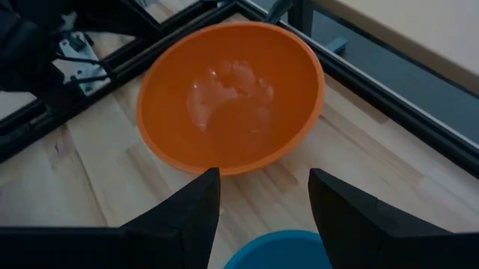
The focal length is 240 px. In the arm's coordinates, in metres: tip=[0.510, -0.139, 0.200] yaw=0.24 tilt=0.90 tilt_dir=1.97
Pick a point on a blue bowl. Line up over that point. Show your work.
Blue bowl: at (288, 249)
Where the gripper would land: (282, 229)
Gap right in the image ≈ 0.003 m
Gap up in the image ≈ -0.016 m
Image right, in the arm's axes = (cos(yaw), sin(yaw)) = (cos(0.24), sin(0.24)) = (0.971, 0.238)
Image up, in the arm's axes = (-sin(yaw), cos(yaw)) = (-0.238, 0.971)
Move = gap right × image right + gap up × image up = 0.003 × (0.971, 0.238) + (-0.016) × (-0.238, 0.971) = (0.007, -0.015) m
Target = tip + move = (0.510, -0.139) + (0.007, -0.015) = (0.517, -0.154) m
Distance to move = √(0.007² + (-0.015)²) = 0.017 m
Lined up already (within 0.02 m)? 0.017 < 0.02, so yes
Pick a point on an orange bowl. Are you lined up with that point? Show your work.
Orange bowl: at (232, 97)
Where the gripper would land: (282, 229)
Gap right in the image ≈ -0.062 m
Gap up in the image ≈ 0.197 m
Image right, in the arm's axes = (cos(yaw), sin(yaw)) = (cos(0.24), sin(0.24)) = (0.971, 0.238)
Image up, in the arm's axes = (-sin(yaw), cos(yaw)) = (-0.238, 0.971)
Move = gap right × image right + gap up × image up = -0.062 × (0.971, 0.238) + 0.197 × (-0.238, 0.971) = (-0.107, 0.177) m
Target = tip + move = (0.510, -0.139) + (-0.107, 0.177) = (0.403, 0.038) m
Distance to move = √((-0.107)² + 0.177²) = 0.207 m
Lined up (within 0.02 m)? 0.207 ≥ 0.02, so no
